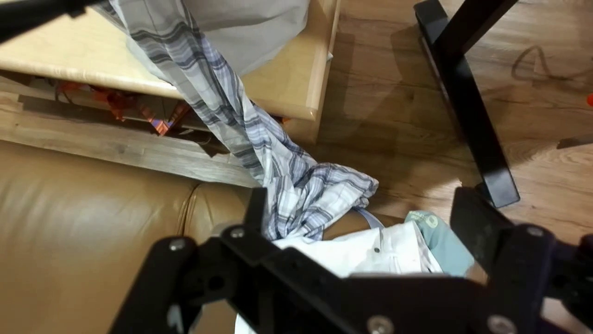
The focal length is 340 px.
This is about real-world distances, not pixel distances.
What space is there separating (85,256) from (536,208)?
1.211 metres

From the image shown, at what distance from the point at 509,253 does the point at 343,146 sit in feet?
3.235

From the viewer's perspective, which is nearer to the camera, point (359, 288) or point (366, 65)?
point (359, 288)

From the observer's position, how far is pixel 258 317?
10.1cm

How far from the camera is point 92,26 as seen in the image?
0.673 metres

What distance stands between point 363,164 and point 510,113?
1.606 ft

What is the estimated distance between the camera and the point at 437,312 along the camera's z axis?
84mm

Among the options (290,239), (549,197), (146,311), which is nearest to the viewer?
(146,311)

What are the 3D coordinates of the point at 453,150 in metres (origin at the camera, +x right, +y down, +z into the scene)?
(0.480, -0.051, 1.054)

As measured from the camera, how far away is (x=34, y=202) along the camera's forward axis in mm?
699

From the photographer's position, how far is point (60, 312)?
2.159ft

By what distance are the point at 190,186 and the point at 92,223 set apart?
0.201 metres

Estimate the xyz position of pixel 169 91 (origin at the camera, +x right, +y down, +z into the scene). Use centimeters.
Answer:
(-25.4, -15.0, 66.9)

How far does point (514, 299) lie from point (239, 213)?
624 mm

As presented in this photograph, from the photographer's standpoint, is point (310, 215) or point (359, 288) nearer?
point (359, 288)

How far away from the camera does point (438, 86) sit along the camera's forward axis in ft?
3.537

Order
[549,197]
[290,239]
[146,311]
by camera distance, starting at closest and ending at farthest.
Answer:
[146,311] < [290,239] < [549,197]

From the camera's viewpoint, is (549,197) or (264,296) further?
(549,197)

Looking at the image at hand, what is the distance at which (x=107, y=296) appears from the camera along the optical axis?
0.657m

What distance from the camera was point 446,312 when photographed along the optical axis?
0.275ft

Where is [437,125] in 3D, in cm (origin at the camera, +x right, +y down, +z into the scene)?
(43.4, -13.2, 106.4)

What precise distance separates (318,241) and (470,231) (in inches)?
20.16

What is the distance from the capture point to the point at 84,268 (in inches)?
26.29
